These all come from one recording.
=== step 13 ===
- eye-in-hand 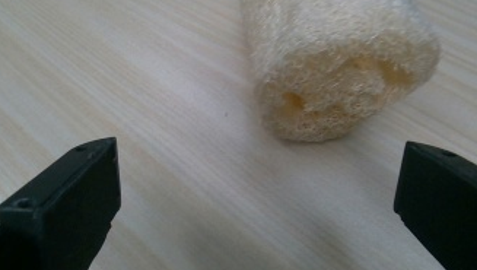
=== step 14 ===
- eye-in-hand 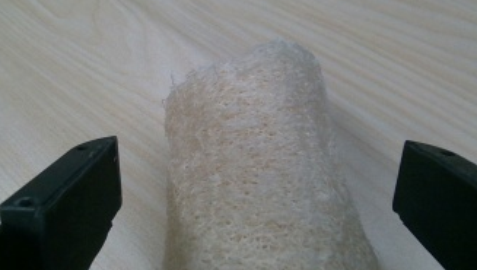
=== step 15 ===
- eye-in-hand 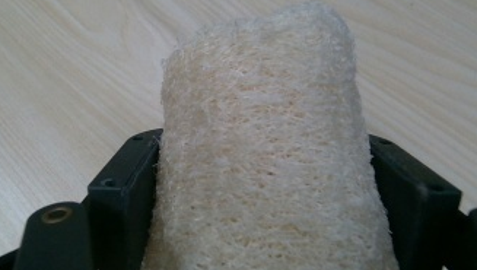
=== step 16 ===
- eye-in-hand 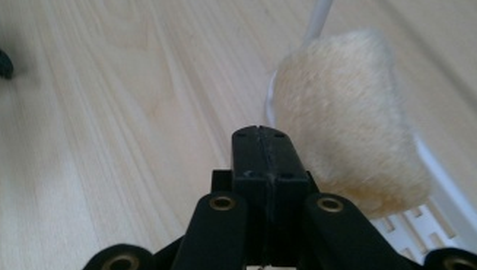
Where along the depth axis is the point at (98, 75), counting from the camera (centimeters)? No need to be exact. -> ~21 cm
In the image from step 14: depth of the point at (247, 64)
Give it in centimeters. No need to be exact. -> ~9 cm
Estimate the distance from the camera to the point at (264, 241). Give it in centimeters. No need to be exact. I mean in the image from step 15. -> ~6 cm
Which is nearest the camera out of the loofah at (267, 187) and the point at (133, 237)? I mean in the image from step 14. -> the loofah at (267, 187)
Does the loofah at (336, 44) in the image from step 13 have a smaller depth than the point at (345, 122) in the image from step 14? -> yes
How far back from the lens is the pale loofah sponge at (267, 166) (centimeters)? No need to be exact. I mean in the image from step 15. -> ~7 cm
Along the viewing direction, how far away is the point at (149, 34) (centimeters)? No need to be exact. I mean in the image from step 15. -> ~19 cm
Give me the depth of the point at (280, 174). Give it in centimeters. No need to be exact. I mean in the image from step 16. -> ~8 cm
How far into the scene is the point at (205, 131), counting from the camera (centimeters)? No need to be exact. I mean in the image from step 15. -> ~8 cm
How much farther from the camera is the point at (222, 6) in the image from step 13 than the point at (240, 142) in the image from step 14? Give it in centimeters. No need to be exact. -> 9 cm
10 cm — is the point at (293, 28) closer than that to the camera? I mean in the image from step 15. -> yes
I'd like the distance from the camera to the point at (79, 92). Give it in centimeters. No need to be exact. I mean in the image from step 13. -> ~15 cm
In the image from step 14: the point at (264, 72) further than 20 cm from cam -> no
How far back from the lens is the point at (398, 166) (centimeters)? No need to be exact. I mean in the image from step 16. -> ~12 cm
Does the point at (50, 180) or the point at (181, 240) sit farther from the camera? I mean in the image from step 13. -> the point at (181, 240)
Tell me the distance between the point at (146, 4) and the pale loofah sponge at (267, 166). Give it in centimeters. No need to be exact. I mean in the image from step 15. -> ~17 cm
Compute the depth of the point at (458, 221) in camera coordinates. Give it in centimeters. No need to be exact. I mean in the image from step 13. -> ~7 cm
